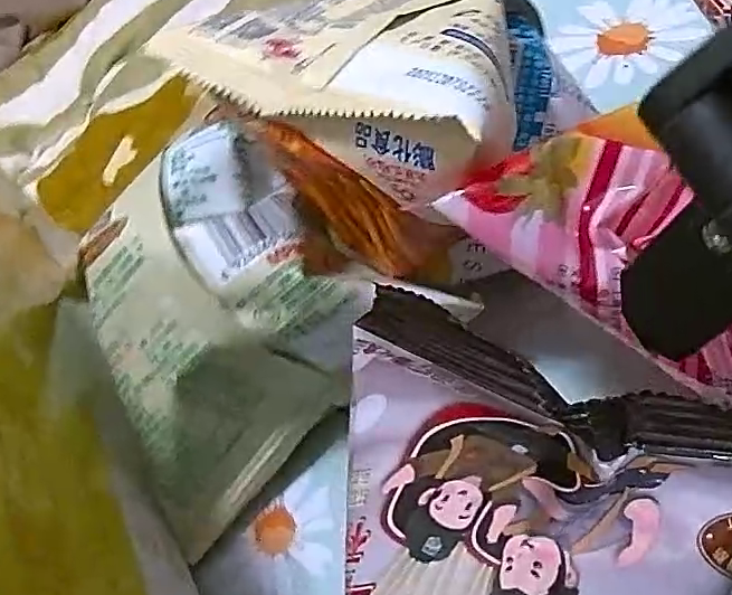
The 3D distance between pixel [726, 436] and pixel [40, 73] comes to 1101 millimeters.
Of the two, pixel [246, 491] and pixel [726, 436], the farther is pixel [246, 491].
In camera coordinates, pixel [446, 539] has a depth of 119 millimeters.
